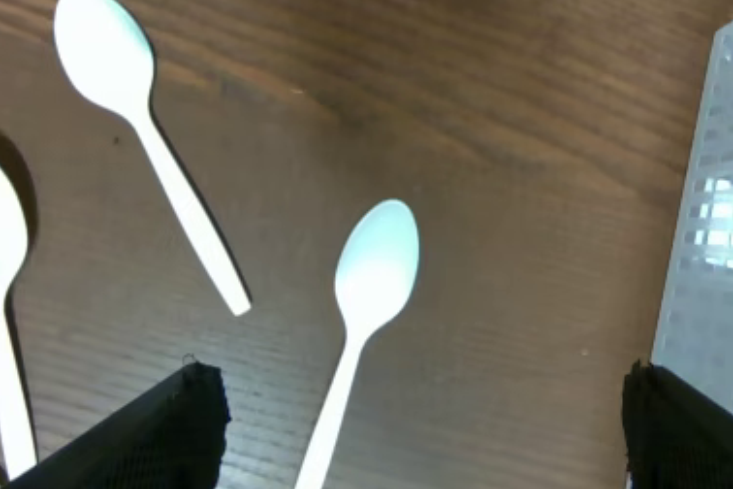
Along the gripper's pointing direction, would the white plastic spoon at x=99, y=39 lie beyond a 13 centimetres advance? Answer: yes
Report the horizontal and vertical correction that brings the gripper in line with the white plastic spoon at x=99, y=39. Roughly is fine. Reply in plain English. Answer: Go 15 centimetres left and 0 centimetres up.
